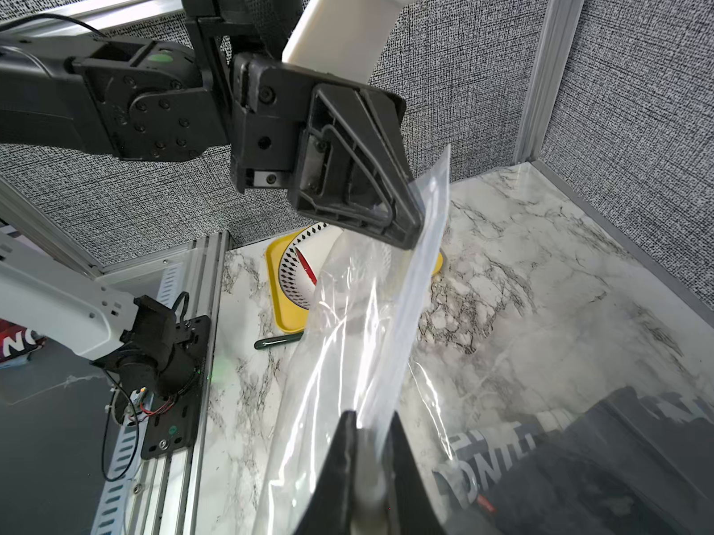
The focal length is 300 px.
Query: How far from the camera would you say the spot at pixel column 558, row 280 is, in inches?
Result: 18.8 inches.
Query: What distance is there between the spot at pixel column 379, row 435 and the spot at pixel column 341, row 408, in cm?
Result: 5.5 centimeters.
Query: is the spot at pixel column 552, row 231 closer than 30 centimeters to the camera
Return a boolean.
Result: False
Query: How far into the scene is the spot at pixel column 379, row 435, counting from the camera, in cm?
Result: 8.2 centimeters.
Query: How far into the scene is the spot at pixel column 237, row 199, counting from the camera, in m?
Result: 0.648 meters.
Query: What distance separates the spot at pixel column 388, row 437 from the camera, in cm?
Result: 8.0 centimeters.
